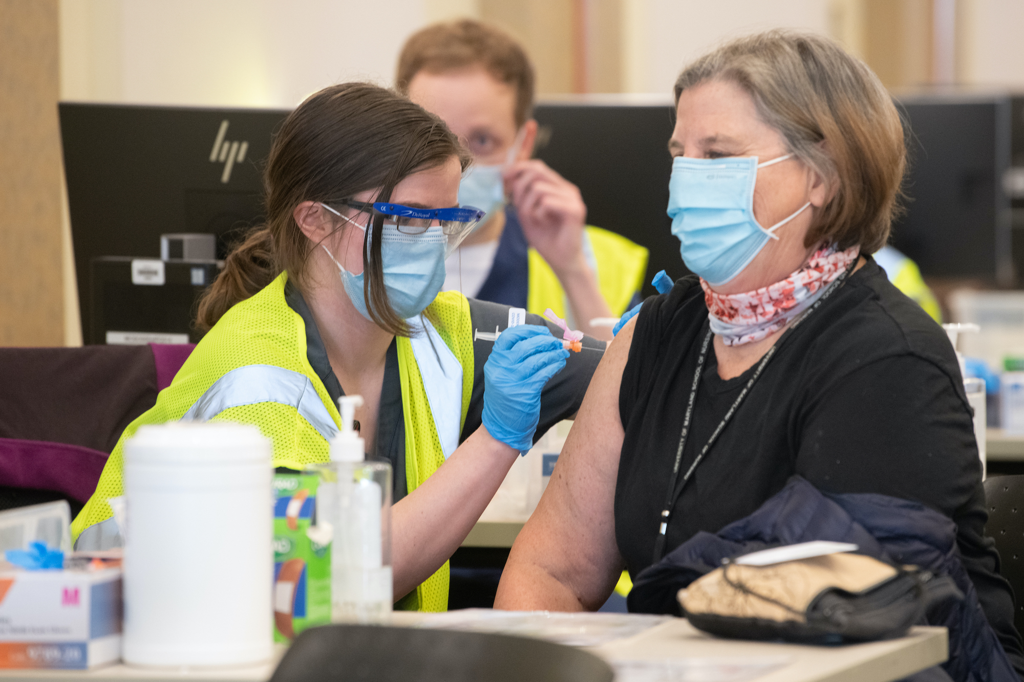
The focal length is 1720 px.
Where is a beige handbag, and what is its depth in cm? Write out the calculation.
Location: (813, 598)
Endpoints: (680, 602), (960, 594)
Span in the image = sqrt((960 - 680)**2 + (602 - 594)**2) = 280 px
Actual span ~ 22.9 cm
Distance = focal length * actual span / span in the image = 1720 * 22.9 / 280 = 140.7 cm
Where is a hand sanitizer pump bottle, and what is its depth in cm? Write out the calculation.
Location: (356, 524)
Endpoints: (348, 395), (364, 620)
Span in the image = sqrt((364 - 348)**2 + (620 - 395)**2) = 226 px
Actual span ~ 18.6 cm
Distance = focal length * actual span / span in the image = 1720 * 18.6 / 226 = 141.6 cm
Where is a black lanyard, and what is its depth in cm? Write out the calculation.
Location: (725, 421)
Endpoints: (653, 562), (858, 257)
Span in the image = sqrt((858 - 653)**2 + (562 - 257)**2) = 367 px
Actual span ~ 39.2 cm
Distance = focal length * actual span / span in the image = 1720 * 39.2 / 367 = 183.7 cm
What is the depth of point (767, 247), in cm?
187.1
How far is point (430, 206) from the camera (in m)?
2.12
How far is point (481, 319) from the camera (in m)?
2.33
